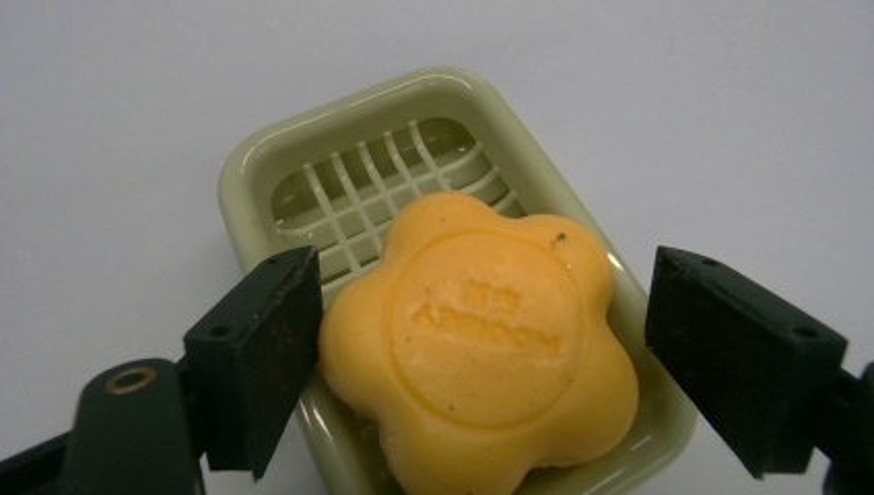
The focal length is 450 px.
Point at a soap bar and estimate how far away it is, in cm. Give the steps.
Position in the image: (471, 353)
Edge pixels: (326, 377), (605, 311)
Apparent size = √((605 − 326)² + (377 − 311)²) = 287 px
Physical size ≈ 5.6 cm
Depth = focal length × physical size ÷ apparent size = 450 × 5.6 ÷ 287 = 8.8 cm
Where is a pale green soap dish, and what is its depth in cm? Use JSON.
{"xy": [425, 135], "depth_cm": 14.4}
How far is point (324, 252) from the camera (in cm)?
12.8
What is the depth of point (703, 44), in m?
0.19
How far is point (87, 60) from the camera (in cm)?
17.6
